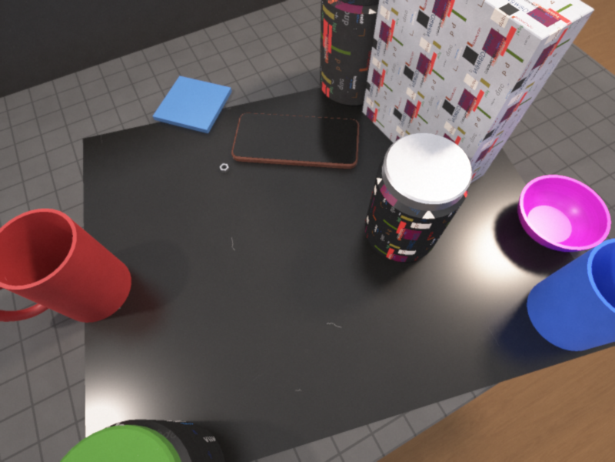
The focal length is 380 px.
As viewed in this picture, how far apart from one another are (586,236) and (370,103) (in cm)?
28.5

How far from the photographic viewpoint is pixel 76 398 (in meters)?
0.356

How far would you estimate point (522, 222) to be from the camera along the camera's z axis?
40.4 centimetres

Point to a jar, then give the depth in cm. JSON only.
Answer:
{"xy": [416, 195], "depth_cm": 30.7}

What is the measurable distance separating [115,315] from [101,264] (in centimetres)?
6.9

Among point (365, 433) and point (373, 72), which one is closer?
point (365, 433)

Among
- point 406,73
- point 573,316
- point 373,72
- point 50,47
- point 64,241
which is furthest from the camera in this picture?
point 50,47

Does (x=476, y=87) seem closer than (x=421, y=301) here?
Yes

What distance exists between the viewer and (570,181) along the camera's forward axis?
417 millimetres

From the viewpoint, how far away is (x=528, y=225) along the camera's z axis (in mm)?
393

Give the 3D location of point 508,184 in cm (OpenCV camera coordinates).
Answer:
(23.9, -5.5, 45.4)

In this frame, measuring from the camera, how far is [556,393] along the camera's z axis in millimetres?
922

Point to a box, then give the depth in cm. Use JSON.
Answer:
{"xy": [465, 67], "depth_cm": 33.0}

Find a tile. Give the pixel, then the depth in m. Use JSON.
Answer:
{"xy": [193, 104], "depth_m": 0.513}

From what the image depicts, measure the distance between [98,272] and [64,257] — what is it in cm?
7.4

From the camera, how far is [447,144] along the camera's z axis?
1.085ft

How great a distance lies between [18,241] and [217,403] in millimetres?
227

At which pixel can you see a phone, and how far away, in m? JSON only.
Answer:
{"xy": [297, 140], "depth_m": 0.480}

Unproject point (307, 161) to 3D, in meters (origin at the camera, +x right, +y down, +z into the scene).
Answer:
(0.000, -0.085, 0.465)

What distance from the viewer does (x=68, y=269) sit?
30.8 cm

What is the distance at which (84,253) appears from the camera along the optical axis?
0.323 metres
